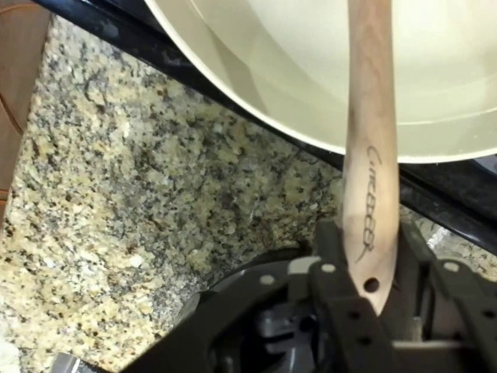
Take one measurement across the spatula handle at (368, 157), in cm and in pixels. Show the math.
True span ≈ 2.0 cm
Endpoints: (345, 157), (397, 157)
Span in the image = 397 - 345 = 52 px
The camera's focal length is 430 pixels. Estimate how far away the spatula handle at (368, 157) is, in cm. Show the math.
Distance from the camera = focal length × true span / span in the image = 430 × 2.0 / 52 = 16.5 cm
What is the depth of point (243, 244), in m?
0.41
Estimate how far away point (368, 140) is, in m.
0.16
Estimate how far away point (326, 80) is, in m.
0.25
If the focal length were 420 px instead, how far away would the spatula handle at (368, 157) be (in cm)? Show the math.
Distance from the camera = focal length × true span / span in the image = 420 × 2.0 / 52 = 16.2 cm
